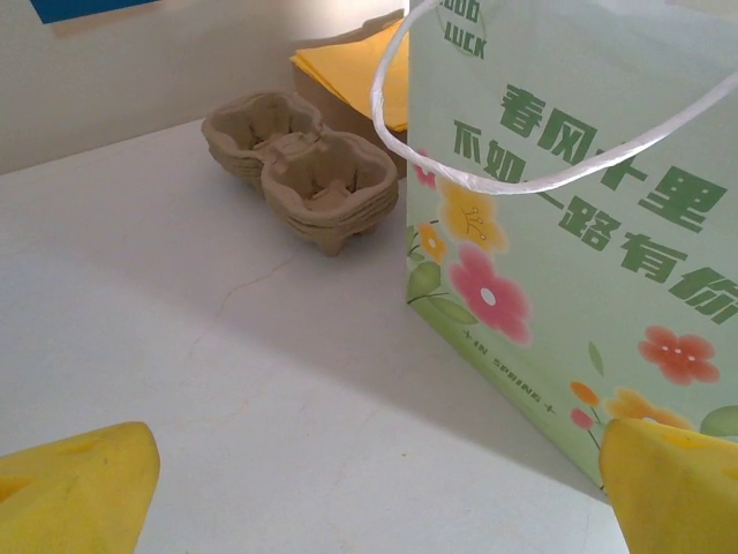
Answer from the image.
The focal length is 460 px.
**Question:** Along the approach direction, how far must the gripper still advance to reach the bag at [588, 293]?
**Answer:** 11 cm

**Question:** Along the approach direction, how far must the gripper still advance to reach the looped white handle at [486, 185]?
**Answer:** 5 cm

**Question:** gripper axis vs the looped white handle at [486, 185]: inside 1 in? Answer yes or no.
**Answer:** no

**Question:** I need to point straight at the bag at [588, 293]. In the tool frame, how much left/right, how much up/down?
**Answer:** 10 cm right, then 2 cm down

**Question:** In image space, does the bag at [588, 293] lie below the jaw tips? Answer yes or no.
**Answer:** no

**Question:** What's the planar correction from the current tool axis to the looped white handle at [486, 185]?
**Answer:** 3 cm right, then 4 cm up

